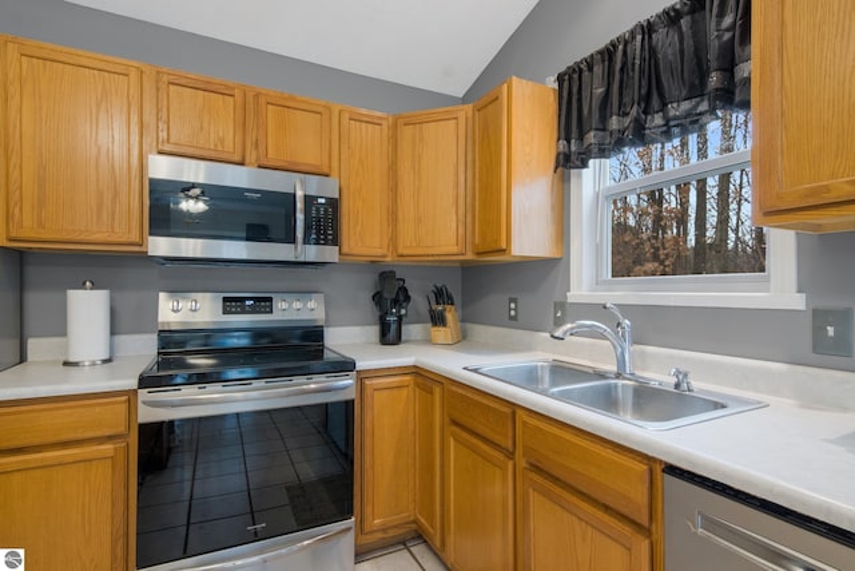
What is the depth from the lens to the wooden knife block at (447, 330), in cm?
250.6
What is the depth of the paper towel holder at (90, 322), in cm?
179.8
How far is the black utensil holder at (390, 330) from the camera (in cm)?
244.7
